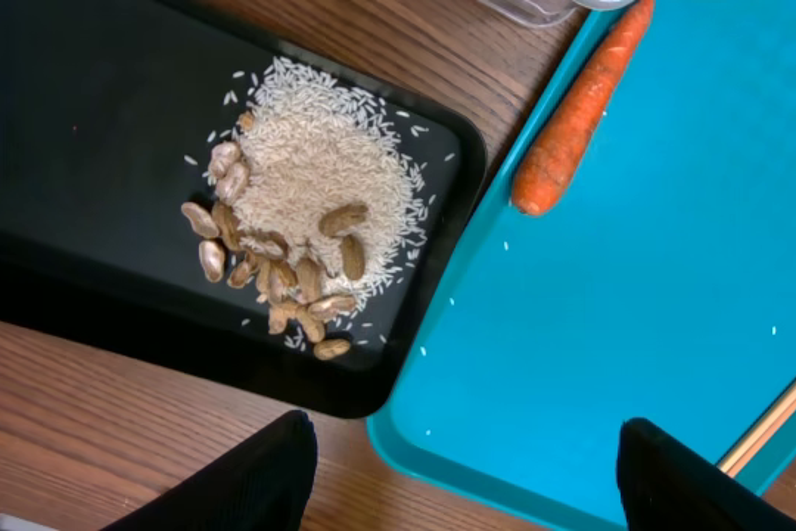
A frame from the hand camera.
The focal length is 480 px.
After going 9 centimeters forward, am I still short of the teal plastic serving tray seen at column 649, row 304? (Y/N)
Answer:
Y.
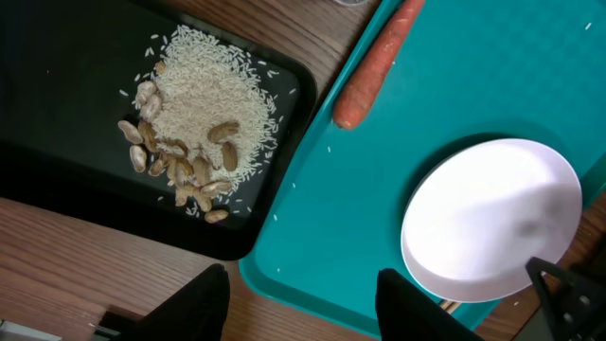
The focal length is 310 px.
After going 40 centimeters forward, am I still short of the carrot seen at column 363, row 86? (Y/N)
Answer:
N.
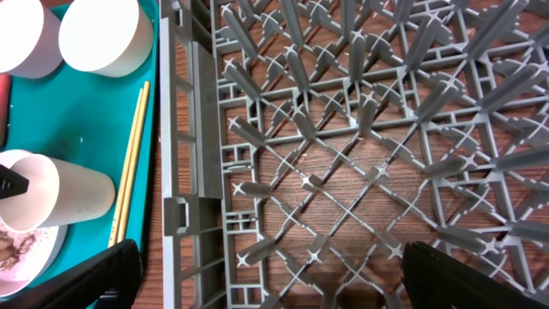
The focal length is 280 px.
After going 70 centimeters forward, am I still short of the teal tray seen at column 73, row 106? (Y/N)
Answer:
N.
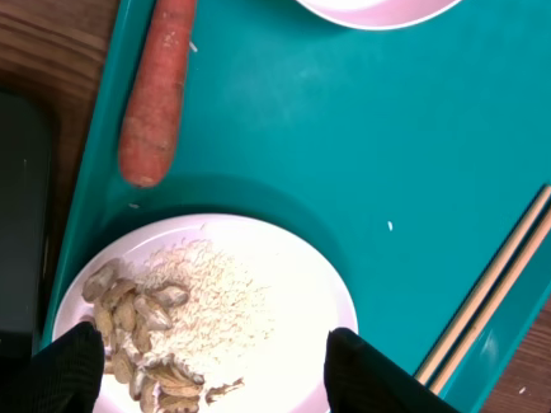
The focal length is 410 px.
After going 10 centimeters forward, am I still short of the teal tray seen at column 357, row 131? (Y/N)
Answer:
Y.
